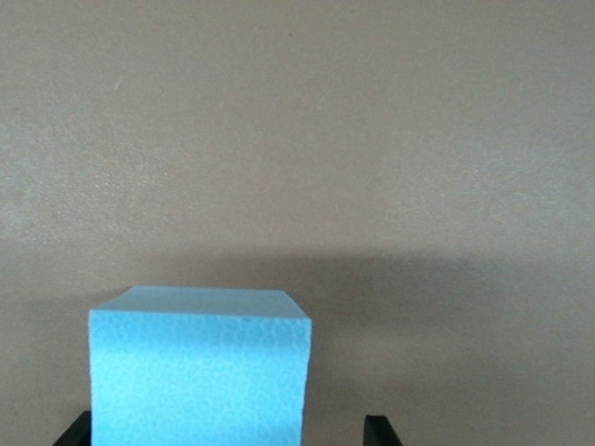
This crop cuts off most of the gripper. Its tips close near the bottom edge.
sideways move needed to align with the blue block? Something like 0.3 inches to the left.
